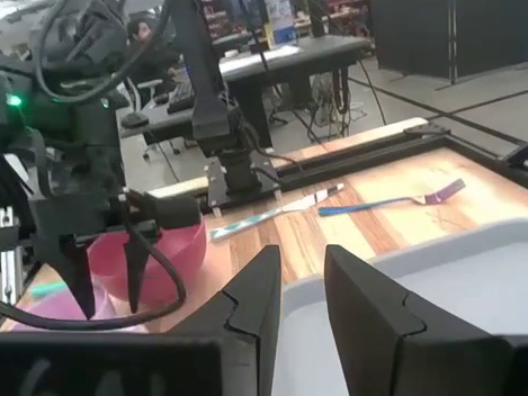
Q: lateral offset of the pink cup at pixel 104,260 from the end effector's fingertips. [centimeters] Digits only. Count right as positive.
-21.8

distance camera the tray at pixel 525,276
[centimeters] Digits only.
34.9

teleop check: sideways distance from claw to the tray at pixel 525,276 (centimeters)? Digits only. Use signs: + is right.
23.7

